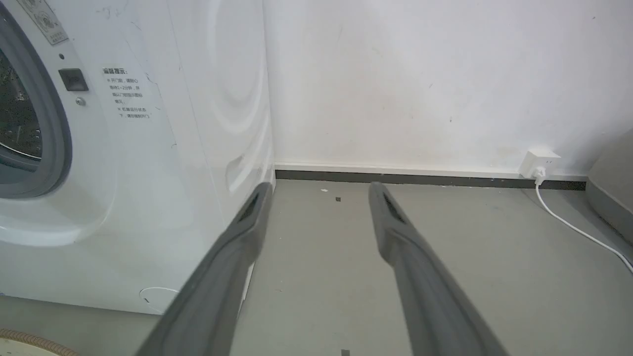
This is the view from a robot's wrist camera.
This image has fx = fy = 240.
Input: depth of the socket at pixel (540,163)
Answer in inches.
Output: Roughly 31.2 in
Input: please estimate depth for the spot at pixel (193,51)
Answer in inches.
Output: Roughly 10.8 in
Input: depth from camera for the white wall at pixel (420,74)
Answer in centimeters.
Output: Roughly 68.9 cm
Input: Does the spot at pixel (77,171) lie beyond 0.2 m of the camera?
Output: Yes
